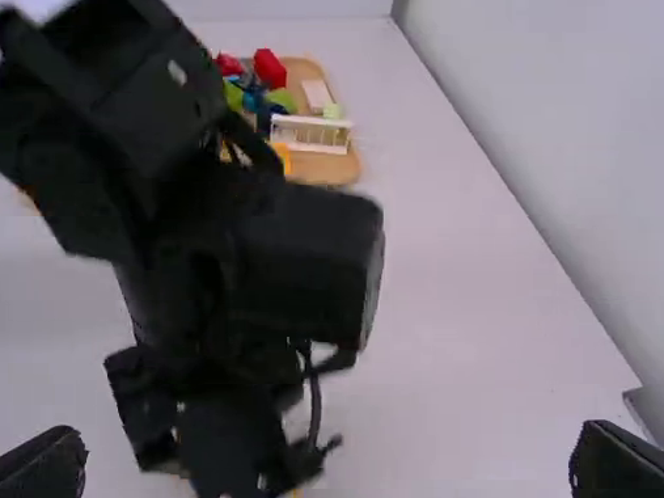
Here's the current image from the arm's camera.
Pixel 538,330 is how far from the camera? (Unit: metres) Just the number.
0.515
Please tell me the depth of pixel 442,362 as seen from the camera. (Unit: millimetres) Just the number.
476
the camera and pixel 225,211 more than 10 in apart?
Nope
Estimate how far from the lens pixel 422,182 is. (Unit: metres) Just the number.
0.637
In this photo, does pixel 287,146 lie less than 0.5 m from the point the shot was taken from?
Nope
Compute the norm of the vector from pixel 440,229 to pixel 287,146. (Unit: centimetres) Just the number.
21.2
